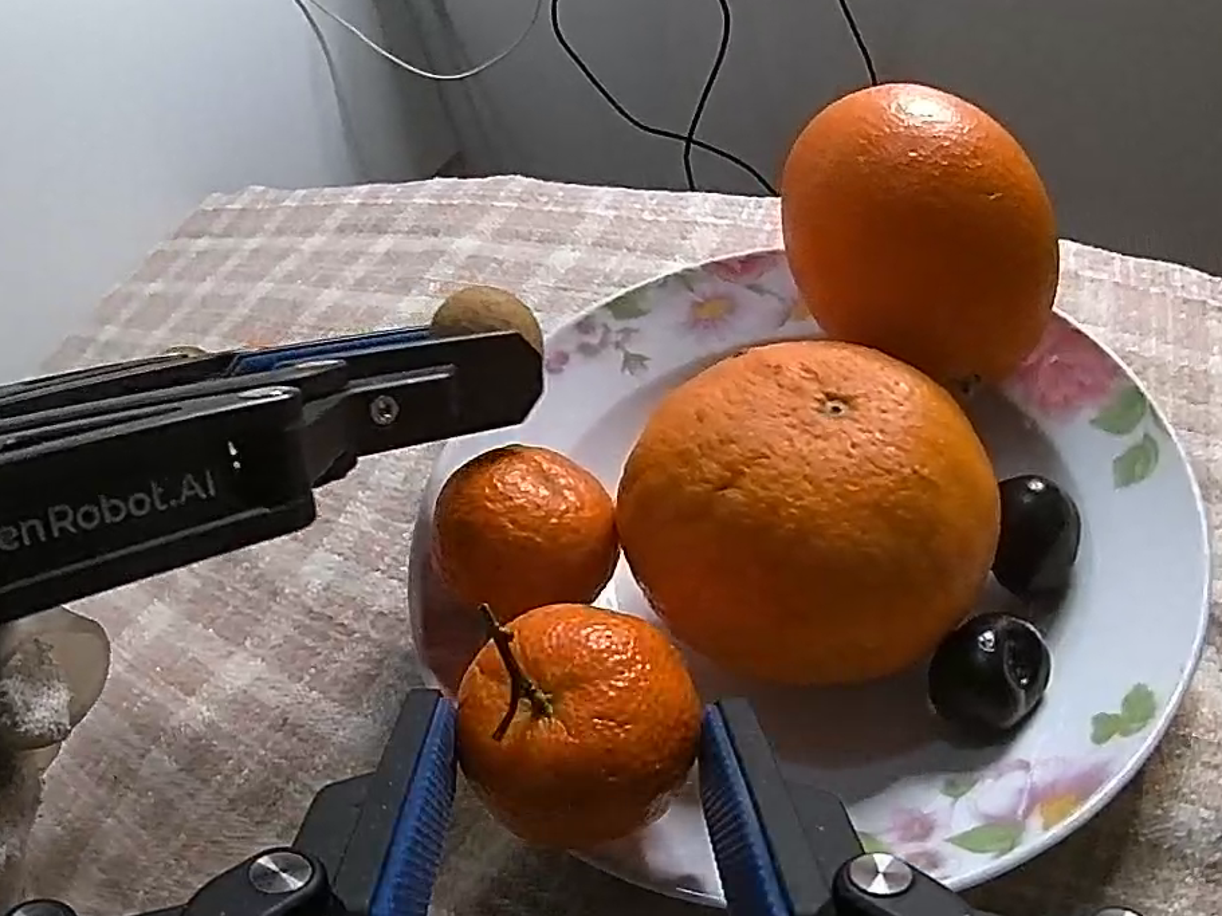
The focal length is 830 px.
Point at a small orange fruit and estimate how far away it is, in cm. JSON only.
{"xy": [581, 711], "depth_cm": 11.4}
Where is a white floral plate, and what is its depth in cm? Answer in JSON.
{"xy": [969, 813], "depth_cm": 12.5}
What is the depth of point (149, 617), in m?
0.247
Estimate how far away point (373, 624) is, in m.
0.223
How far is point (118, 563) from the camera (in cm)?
8.7
